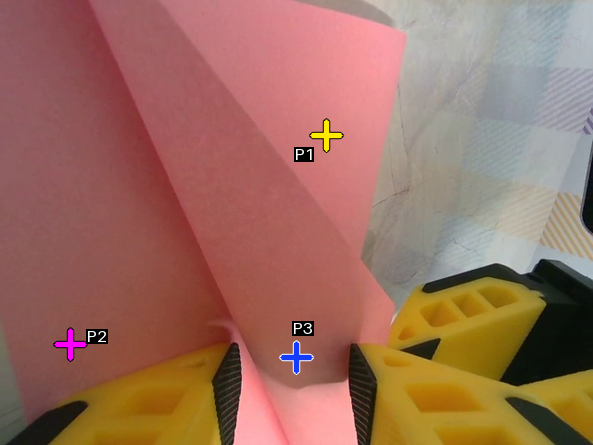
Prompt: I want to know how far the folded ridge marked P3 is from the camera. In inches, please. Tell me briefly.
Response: About 3.9 in.

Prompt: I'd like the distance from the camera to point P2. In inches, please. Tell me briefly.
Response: Close to 2.4 in.

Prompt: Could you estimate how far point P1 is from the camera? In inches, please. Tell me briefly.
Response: Roughly 3.6 in.

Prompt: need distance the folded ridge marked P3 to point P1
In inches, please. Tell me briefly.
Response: Approximately 2.4 in.

